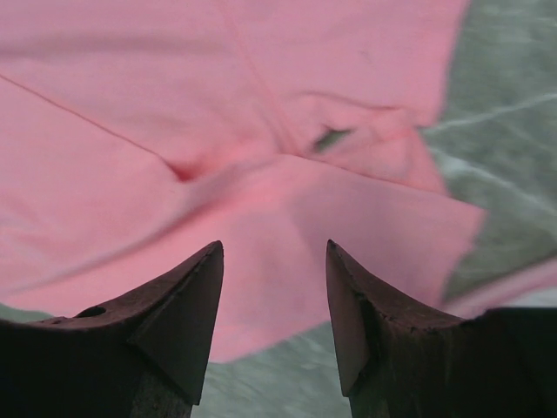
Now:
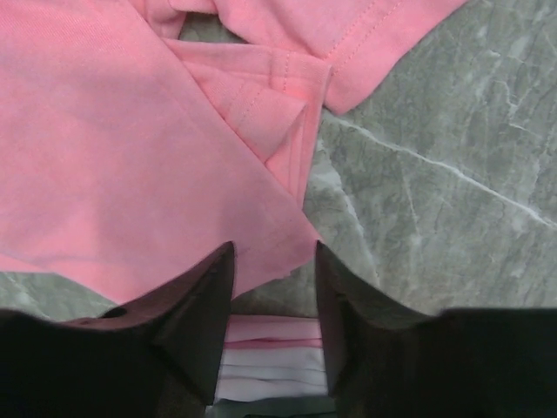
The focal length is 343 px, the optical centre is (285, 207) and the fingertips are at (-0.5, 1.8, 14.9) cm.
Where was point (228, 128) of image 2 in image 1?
[375, 180]
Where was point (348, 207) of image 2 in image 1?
[483, 174]
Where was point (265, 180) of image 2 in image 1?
[413, 194]
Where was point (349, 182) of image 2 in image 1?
[471, 158]
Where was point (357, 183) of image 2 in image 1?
[478, 155]
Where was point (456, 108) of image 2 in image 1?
[514, 61]
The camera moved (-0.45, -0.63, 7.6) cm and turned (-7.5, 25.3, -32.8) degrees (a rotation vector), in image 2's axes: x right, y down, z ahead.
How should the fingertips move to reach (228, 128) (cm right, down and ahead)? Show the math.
In image 1: (375, 180)
Lens distortion: small, but the point shifts too little to triangulate reliably
Estimated depth: about 13.8 cm
Right of the camera = (x - centre x) * depth / focal length = (228 - 285) * 13.8 / 343 = -2.3 cm
Down from the camera = (y - centre y) * depth / focal length = (128 - 207) * 13.8 / 343 = -3.2 cm
From the fingertips = (right, down, depth) - fingertips = (-2.3, -3.2, 13.8) - (-0.5, 1.8, 14.9) = (-1.8, -5.0, -1.1) cm
Between the fingers? no
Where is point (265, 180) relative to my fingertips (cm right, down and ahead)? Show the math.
In image 1: (413, 194)
Lens distortion: small
Corrected for the turn = (413, 194) rotated by (7.5, -25.3, 32.8) degrees = (264, 179)
Shift in x = 264 - 265 = -1 px, too small to triangulate
Estimated depth: about 14.7 cm
Right of the camera = (x - centre x) * depth / focal length = (265 - 285) * 14.7 / 343 = -0.9 cm
Down from the camera = (y - centre y) * depth / focal length = (180 - 207) * 14.7 / 343 = -1.2 cm
From the fingertips = (right, down, depth) - fingertips = (-0.9, -1.2, 14.7) - (-0.5, 1.8, 14.9) = (-0.4, -3.0, -0.2) cm
Between the fingers? no
